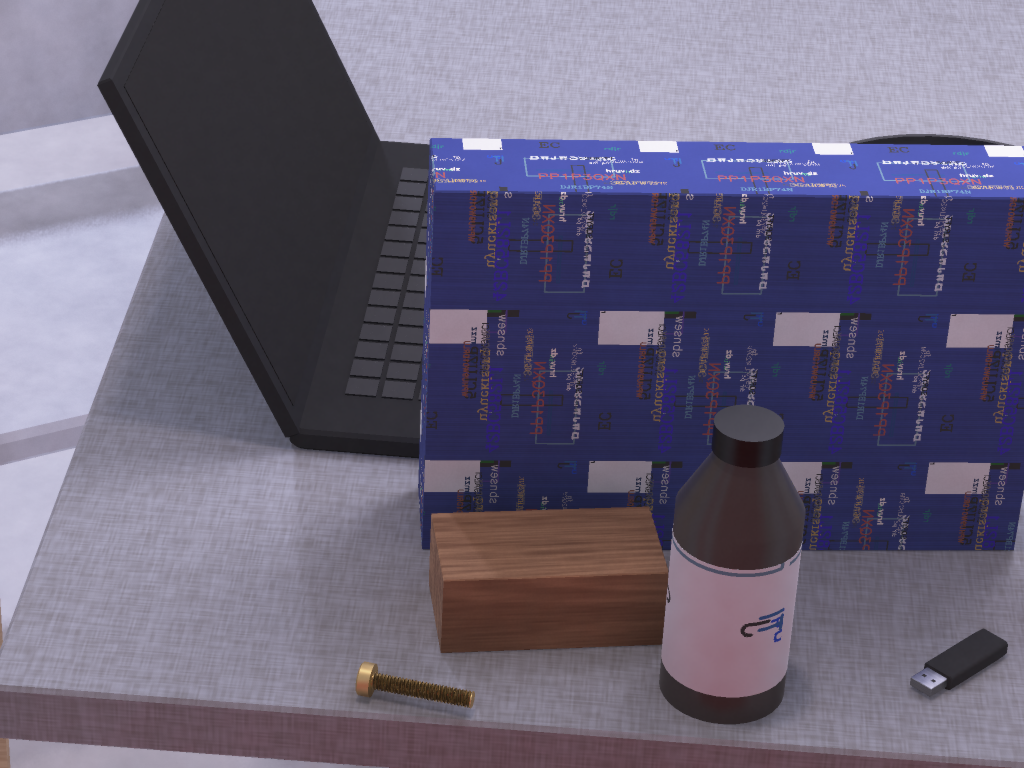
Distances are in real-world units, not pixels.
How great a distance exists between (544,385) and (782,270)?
0.12m

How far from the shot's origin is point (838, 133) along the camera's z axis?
1.75 metres

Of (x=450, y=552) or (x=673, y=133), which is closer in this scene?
(x=450, y=552)

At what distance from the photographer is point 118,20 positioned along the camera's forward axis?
8.453 feet

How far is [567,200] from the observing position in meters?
1.24

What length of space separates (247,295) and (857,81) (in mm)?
584

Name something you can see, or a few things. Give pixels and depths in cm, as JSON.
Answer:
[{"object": "box", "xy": [721, 307], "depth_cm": 127.2}, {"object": "bottle", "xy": [733, 575], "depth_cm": 118.5}]

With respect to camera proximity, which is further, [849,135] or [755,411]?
[849,135]

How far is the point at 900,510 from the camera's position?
133.7 cm

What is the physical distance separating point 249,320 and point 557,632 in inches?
9.40

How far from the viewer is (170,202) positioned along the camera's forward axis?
1336 millimetres

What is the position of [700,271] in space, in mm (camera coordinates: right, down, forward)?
(86, -51, 1262)

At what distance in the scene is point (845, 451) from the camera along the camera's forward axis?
4.323 feet

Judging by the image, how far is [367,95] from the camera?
176.8cm

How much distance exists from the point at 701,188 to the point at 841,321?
9.5cm

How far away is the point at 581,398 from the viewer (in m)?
1.29

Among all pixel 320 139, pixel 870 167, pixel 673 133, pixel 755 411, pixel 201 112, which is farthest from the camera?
pixel 673 133

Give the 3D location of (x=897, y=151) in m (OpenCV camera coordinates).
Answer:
(0.179, -0.108, 1.288)
